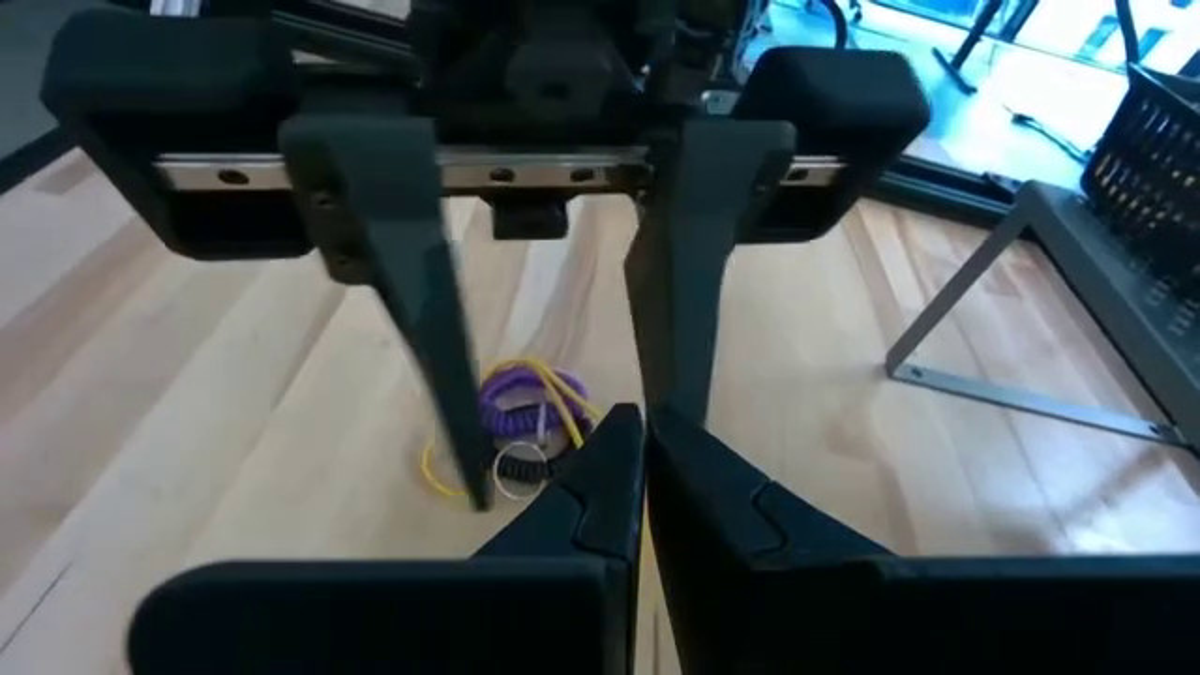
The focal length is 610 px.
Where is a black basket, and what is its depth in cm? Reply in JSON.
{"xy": [1144, 167], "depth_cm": 25.6}
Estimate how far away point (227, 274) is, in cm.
31.6
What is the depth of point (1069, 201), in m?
0.281
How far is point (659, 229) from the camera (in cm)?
14.4
